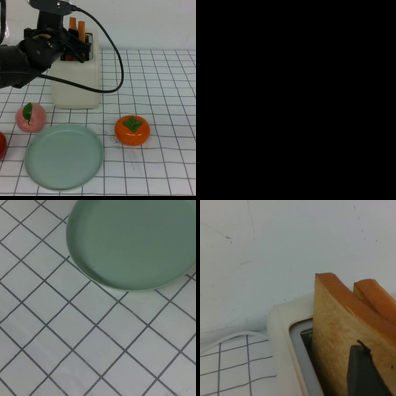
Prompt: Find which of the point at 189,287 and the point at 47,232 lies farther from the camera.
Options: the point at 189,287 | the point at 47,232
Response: the point at 47,232

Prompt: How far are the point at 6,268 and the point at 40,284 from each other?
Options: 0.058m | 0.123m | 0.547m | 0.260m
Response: 0.058m

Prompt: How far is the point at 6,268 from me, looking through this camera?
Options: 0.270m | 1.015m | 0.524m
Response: 0.524m

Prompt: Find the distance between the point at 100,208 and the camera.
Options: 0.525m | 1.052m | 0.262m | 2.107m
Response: 0.525m

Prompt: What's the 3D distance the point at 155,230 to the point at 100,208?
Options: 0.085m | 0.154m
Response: 0.085m

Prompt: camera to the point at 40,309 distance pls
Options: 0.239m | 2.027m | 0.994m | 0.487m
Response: 0.487m

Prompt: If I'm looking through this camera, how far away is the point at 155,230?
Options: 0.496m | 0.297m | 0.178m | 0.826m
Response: 0.496m

